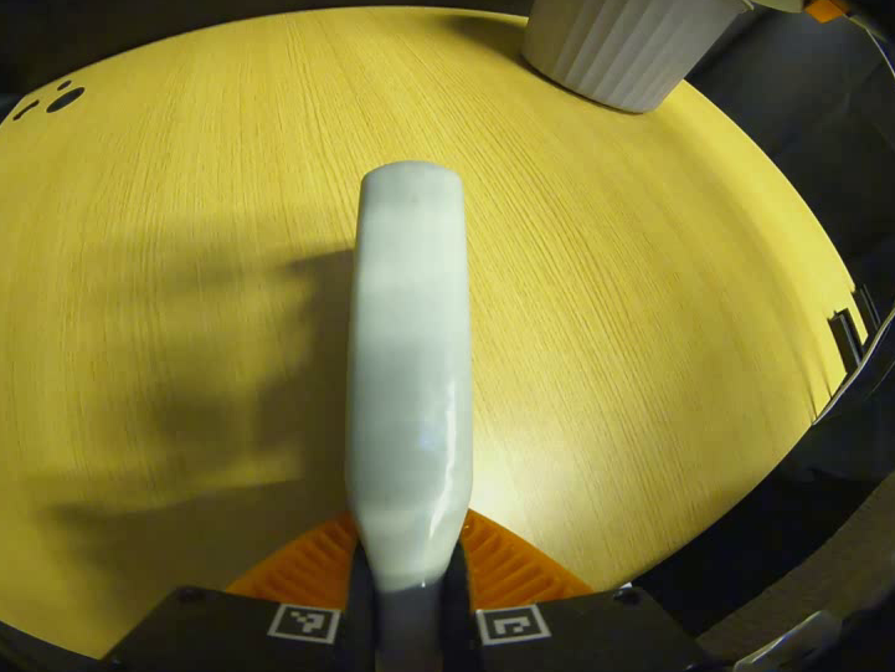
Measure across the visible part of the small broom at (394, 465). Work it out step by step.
Physical span ~ 3.0 cm
Opposite edges: (346, 465), (472, 465)
Apparent span = 472 - 346 = 126 px
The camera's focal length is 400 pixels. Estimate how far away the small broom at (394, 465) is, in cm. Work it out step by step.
Depth = focal length * physical span / apparent span = 400 * 3.0 / 126 = 9.5 cm
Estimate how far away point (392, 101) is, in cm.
23.0
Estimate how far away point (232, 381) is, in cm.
16.6
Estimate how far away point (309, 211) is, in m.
0.20
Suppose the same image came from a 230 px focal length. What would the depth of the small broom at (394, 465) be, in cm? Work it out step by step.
Depth = focal length * physical span / apparent span = 230 * 3.0 / 126 = 5.5 cm
